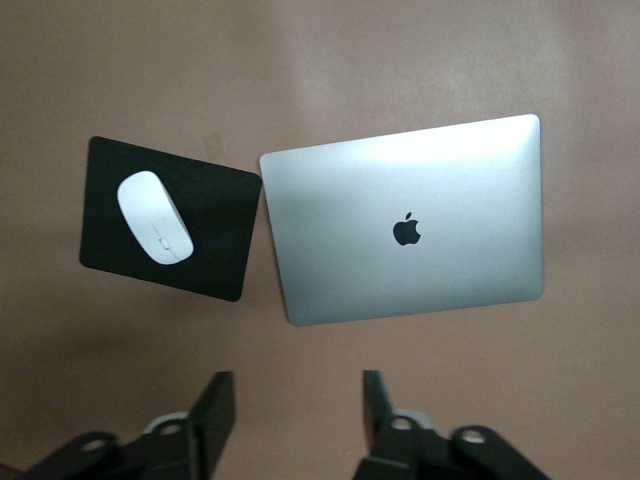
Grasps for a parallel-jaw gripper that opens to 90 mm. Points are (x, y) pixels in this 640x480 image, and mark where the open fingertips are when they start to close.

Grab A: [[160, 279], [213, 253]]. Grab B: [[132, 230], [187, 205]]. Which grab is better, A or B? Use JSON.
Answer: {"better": "B", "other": "misses"}

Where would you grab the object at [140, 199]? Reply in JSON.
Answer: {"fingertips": [[127, 228], [191, 207]]}

